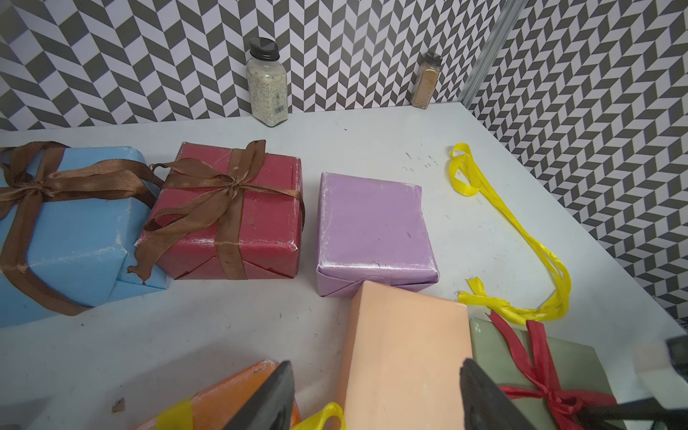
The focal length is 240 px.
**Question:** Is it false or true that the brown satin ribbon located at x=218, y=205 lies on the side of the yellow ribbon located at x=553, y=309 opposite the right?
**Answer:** true

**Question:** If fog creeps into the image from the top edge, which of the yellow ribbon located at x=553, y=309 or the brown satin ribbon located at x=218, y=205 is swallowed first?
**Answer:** the brown satin ribbon

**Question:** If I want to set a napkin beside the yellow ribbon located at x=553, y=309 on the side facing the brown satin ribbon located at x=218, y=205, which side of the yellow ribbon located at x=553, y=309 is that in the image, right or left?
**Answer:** left

